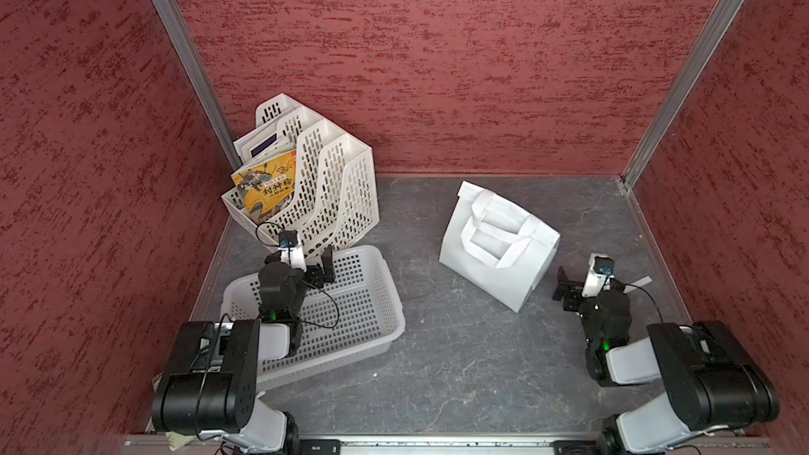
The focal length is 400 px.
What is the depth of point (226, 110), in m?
1.086
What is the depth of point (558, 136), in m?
1.154
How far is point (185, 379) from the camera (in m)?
0.466
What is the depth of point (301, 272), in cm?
82.5
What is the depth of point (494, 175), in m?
1.271
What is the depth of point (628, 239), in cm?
109.6
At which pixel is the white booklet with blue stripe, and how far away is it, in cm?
(257, 149), 95.1 cm
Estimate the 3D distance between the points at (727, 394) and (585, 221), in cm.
72.0
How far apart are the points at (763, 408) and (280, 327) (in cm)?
66.2
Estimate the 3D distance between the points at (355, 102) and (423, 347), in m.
0.641
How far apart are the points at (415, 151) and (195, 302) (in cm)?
71.4
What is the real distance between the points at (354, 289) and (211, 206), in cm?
46.9
